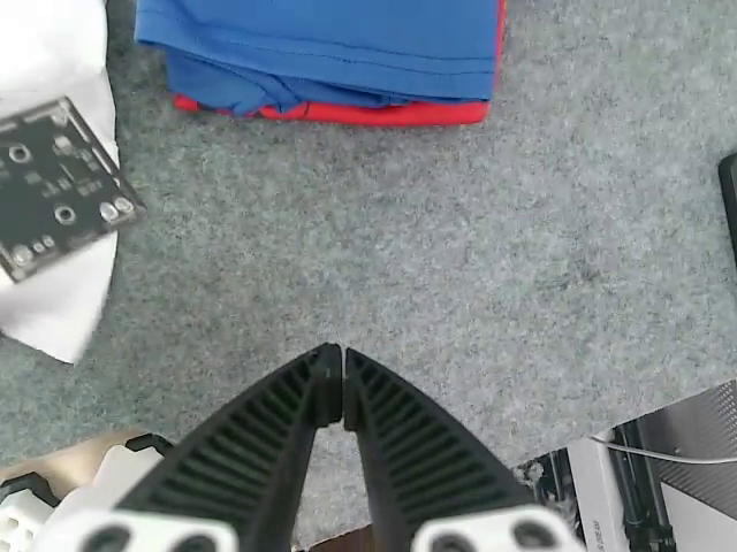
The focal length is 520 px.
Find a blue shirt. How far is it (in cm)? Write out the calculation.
Pixel: (323, 36)
Edges: (167, 63), (499, 63)
Size in the image = 499 - 167 = 332 px
Physical size ≈ 14.5 cm
Distance from the camera = focal length · physical size / size in the image = 520 · 14.5 / 332 = 22.7 cm
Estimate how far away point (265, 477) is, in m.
0.086
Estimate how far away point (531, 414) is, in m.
0.314
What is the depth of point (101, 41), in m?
0.229
